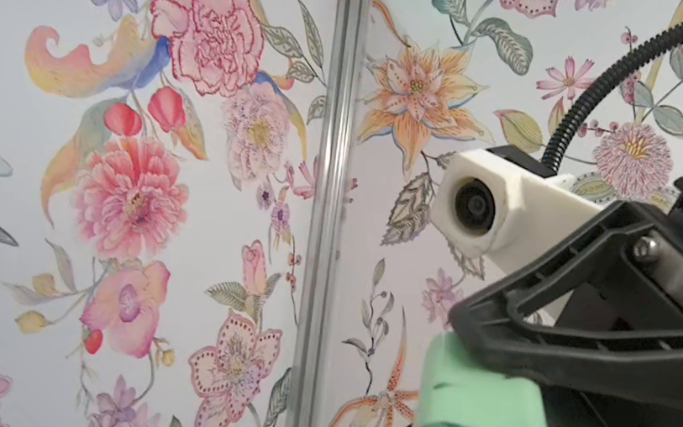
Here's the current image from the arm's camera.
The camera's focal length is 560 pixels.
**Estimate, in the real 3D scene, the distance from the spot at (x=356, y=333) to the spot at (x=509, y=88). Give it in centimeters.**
Just about 40.8 cm.

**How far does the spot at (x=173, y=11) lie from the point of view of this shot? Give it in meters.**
0.685 m, roughly.

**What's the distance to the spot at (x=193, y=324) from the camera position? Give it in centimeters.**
Its depth is about 71.1 cm.

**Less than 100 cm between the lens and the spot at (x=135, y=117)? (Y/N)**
Y

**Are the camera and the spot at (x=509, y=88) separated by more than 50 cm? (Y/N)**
Y

